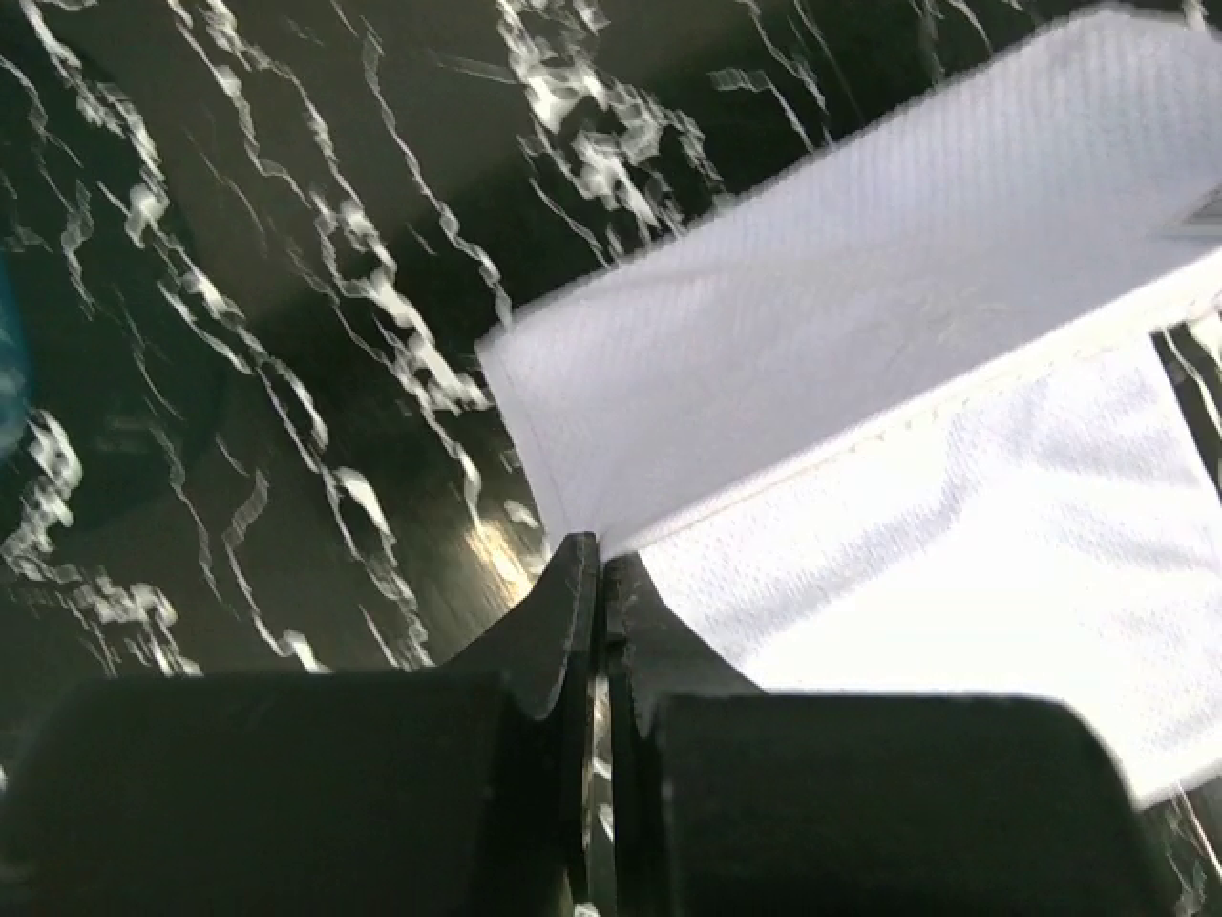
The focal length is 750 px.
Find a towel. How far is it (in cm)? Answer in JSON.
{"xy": [829, 535], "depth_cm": 30.2}
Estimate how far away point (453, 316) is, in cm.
29.2
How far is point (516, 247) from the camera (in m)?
0.289
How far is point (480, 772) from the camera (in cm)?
3.7
